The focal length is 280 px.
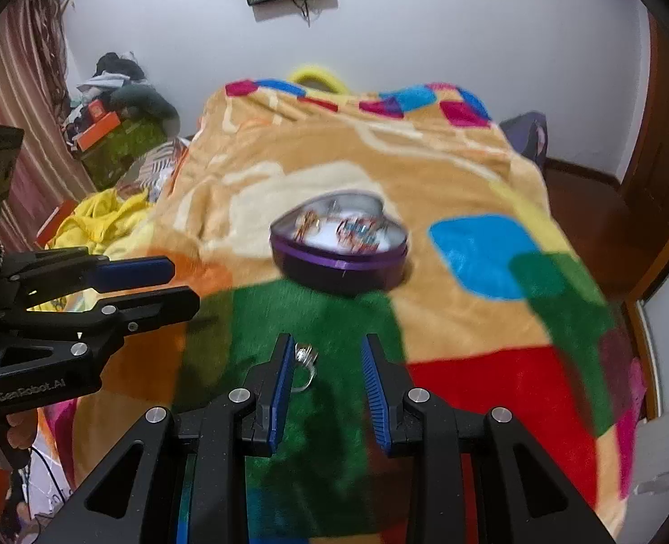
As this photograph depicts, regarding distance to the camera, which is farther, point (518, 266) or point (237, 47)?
point (237, 47)

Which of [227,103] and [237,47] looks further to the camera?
[237,47]

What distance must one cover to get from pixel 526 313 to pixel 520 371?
5.0 cm

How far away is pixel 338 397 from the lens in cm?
14.8

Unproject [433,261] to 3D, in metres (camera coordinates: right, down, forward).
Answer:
(0.078, -0.008, 0.211)

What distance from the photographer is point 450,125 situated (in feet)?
1.771

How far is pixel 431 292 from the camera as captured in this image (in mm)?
189

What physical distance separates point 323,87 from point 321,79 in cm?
4.8

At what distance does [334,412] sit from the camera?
14.2 centimetres

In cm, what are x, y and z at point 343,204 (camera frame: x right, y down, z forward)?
(0.9, -6.1, 24.8)

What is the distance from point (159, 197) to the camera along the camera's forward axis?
555 mm

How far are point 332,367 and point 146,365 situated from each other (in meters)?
0.128

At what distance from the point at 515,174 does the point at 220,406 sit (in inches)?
20.39

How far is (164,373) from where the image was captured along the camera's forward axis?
0.501 ft

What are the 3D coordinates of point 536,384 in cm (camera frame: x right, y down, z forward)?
(12.3, 6.7, 12.5)

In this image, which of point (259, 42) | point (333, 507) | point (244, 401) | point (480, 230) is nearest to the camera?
point (244, 401)

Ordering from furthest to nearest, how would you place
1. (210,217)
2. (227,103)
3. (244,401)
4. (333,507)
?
1. (227,103)
2. (210,217)
3. (333,507)
4. (244,401)

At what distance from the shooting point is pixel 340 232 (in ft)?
0.717

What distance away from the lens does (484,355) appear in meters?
0.145

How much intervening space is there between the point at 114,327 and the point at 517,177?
1.781ft

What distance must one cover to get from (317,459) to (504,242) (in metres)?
0.221

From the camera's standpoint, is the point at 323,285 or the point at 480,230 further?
the point at 480,230

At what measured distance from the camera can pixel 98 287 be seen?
11.8cm
